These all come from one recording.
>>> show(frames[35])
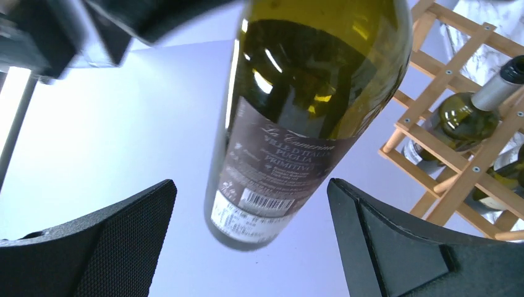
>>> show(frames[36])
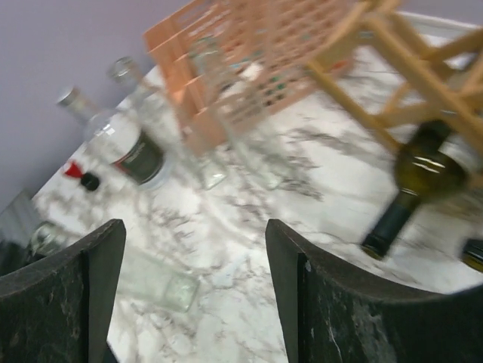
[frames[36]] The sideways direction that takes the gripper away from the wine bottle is right.
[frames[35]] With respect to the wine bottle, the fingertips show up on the left side of the frame.
